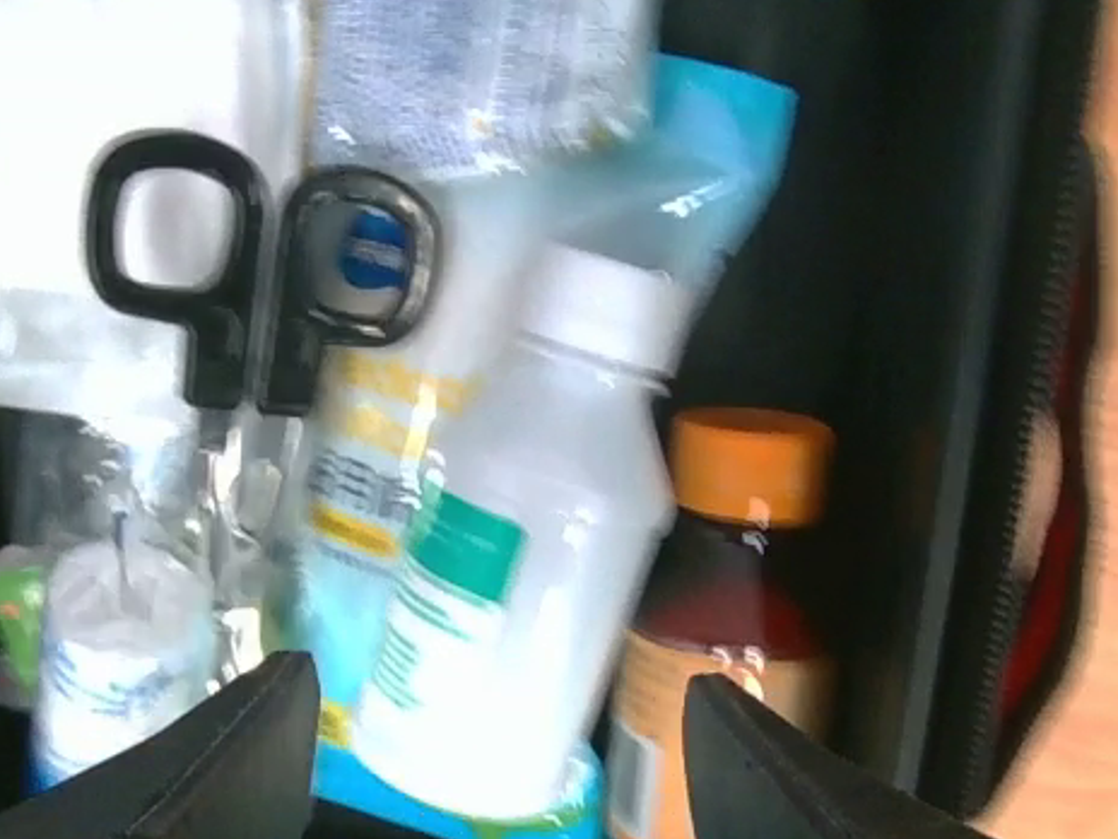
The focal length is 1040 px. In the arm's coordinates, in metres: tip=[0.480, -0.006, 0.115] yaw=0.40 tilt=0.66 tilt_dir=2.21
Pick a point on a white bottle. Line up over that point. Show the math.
White bottle: pixel (543, 519)
Spot straight below the gripper: (530, 622)
Gap right in the picture: about 0.002 m
Gap up in the picture: about 0.018 m
Picture right, in the arm's axes = (cos(yaw), sin(yaw)) = (cos(0.40), sin(0.40)) = (0.921, 0.389)
Picture up, in the arm's axes = (-sin(yaw), cos(yaw)) = (-0.389, 0.921)
Move = gap right * picture right + gap up * picture up = 0.002 * (0.921, 0.389) + 0.018 * (-0.389, 0.921) = (-0.005, 0.017) m
Target = tip + move = (0.480, -0.006) + (-0.005, 0.017) = (0.475, 0.011) m
Length of the move = sqrt((-0.005)^2 + 0.017^2) = 0.018 m
Lined up already (within 0.02 m)? 0.018 < 0.02, so yes
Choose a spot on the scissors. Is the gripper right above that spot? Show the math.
Scissors: pixel (259, 324)
Spot straight below the gripper: (530, 622)
Gap right in the picture: about -0.059 m
Gap up in the picture: about 0.049 m
Picture right, in the arm's axes = (cos(yaw), sin(yaw)) = (cos(0.40), sin(0.40)) = (0.921, 0.389)
Picture up, in the arm's axes = (-sin(yaw), cos(yaw)) = (-0.389, 0.921)
Move = gap right * picture right + gap up * picture up = -0.059 * (0.921, 0.389) + 0.049 * (-0.389, 0.921) = (-0.073, 0.022) m
Target = tip + move = (0.480, -0.006) + (-0.073, 0.022) = (0.407, 0.016) m
Length of the move = sqrt((-0.073)^2 + 0.022^2) = 0.076 m
Lined up (within 0.02 m)? 0.076 >= 0.02, so no
